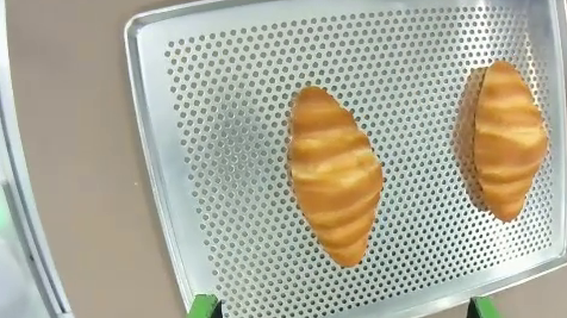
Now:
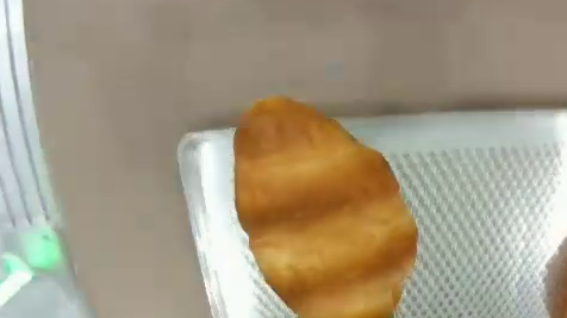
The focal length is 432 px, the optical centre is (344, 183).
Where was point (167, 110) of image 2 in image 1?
[116, 4]
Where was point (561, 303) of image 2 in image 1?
[468, 158]
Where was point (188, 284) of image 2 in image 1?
[129, 160]
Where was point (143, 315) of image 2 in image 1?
[88, 205]
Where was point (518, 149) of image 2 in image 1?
[392, 12]
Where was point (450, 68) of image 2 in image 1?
out of view
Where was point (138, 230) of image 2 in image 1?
[87, 113]
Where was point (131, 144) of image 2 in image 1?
[85, 36]
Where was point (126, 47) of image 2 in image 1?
out of view
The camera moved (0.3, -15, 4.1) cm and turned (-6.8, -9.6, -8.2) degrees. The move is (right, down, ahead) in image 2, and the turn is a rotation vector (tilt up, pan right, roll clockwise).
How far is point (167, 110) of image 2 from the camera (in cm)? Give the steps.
Match in image 1: (116, 4)
Lens distortion: too large to triangulate
Depth ≈ 24.9 cm
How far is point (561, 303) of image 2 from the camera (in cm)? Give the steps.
Match in image 1: (468, 158)
Lens distortion: too large to triangulate
Depth ≈ 32.2 cm
